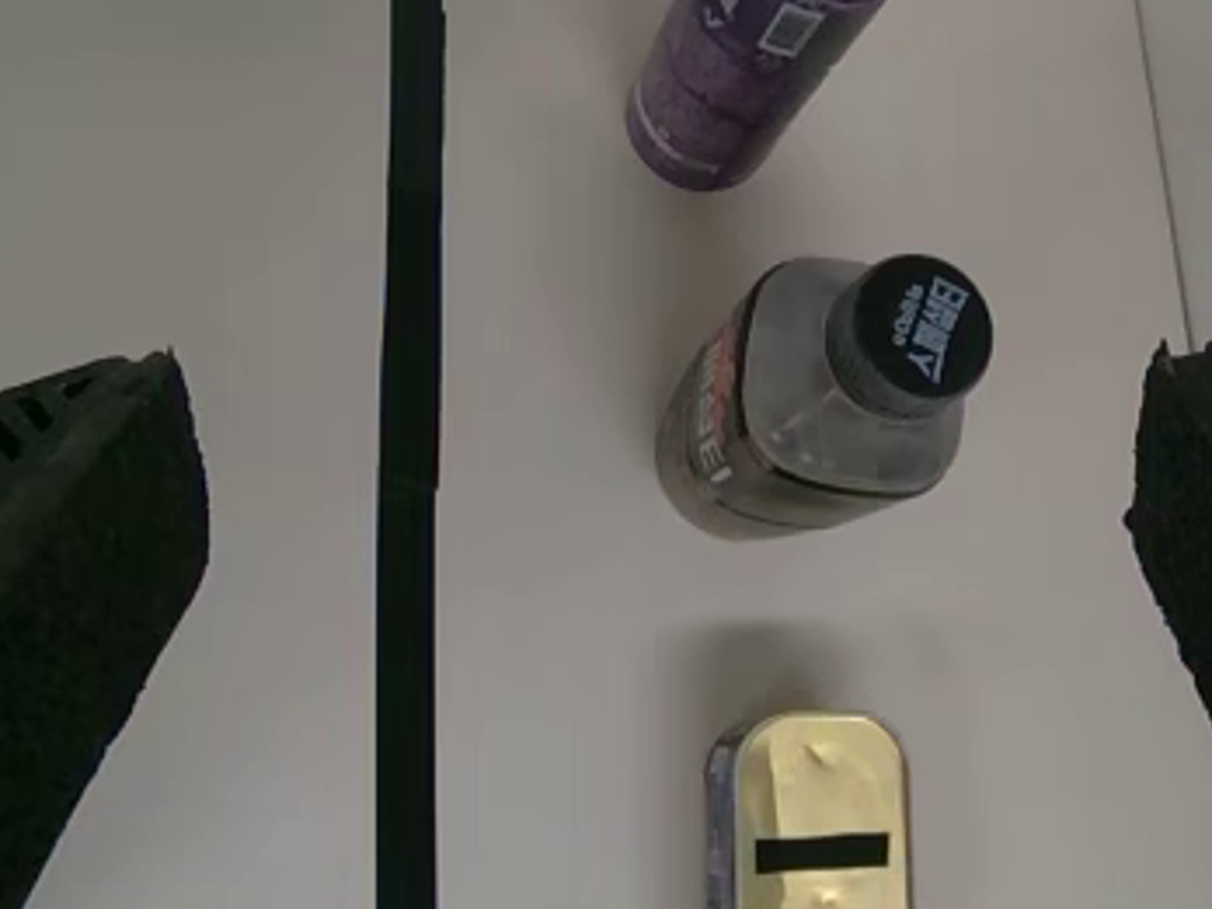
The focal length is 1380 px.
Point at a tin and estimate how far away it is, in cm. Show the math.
Pixel: (809, 875)
Opposite edges: (707, 897), (908, 888)
Size in pixels = √((908 − 707)² + (897 − 888)²) = 201 px
Physical size ≈ 6.2 cm
Distance from the camera = focal length × physical size / size in pixels = 1380 × 6.2 / 201 = 42.6 cm
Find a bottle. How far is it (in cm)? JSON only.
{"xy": [816, 412], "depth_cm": 36.1}
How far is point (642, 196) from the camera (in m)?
0.511
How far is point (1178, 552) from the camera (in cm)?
10.7
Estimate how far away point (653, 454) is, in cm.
48.4
